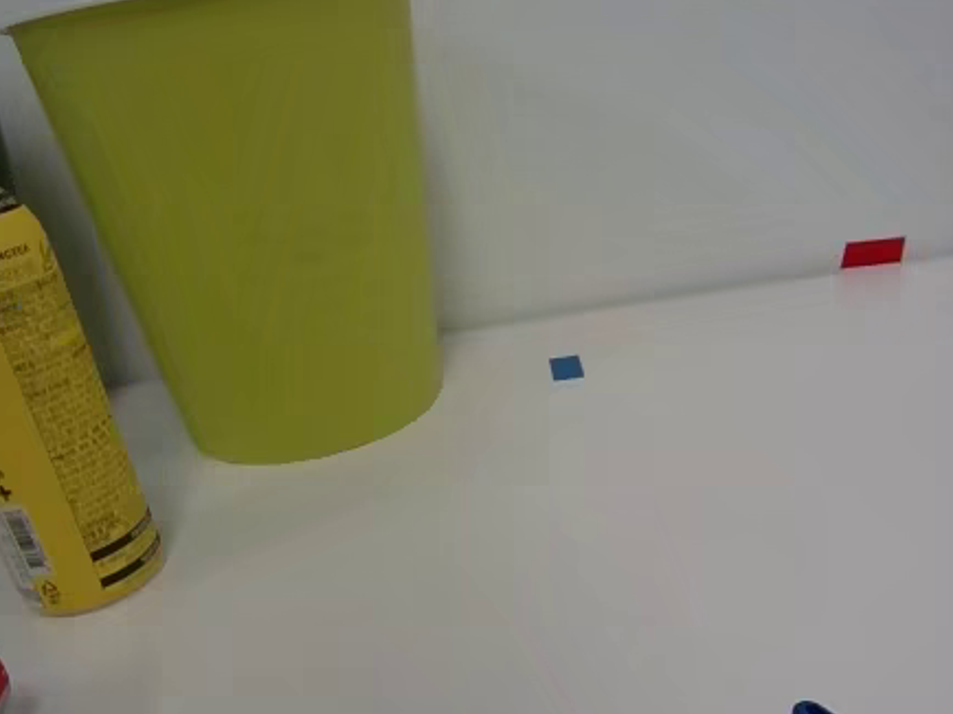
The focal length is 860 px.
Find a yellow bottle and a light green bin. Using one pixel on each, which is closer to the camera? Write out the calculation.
Yellow bottle: at (34, 429), depth ≈ 33.0 cm
Light green bin: at (260, 190), depth ≈ 39.5 cm
Depths: 33.0 < 39.5
Answer: yellow bottle
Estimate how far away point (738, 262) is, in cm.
61.5
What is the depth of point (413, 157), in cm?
45.2
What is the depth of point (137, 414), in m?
0.573
